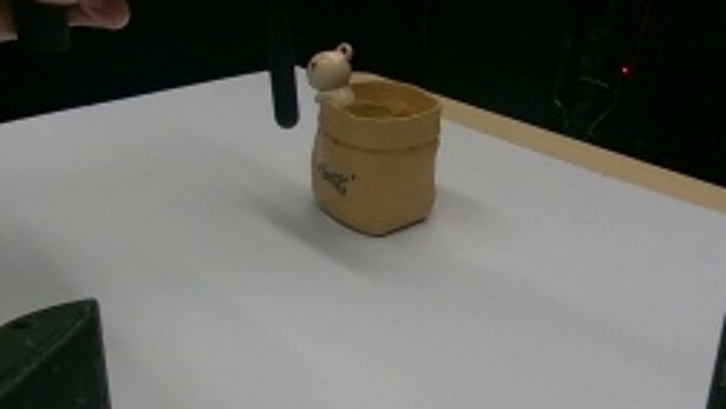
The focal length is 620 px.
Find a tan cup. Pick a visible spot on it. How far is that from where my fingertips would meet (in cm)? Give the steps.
Where the fingertips would meet: pixel (402, 318), depth ≈ 11.2 cm
Tan cup: pixel (378, 132), depth ≈ 35.2 cm
Forward = object depth - fingertip depth = 35.2 - 11.2 = 24.0 cm
Right of the fingertips ≈ 0.6 cm
Down from the fingertips ≈ -9.1 cm
Straight-line distance = √(forward² + right² + down²) = √(24.0² + 0.6² + (-9.1)²) = 25.7 cm
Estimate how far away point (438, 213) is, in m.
0.418
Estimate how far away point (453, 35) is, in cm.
165.4
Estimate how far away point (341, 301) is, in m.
0.330
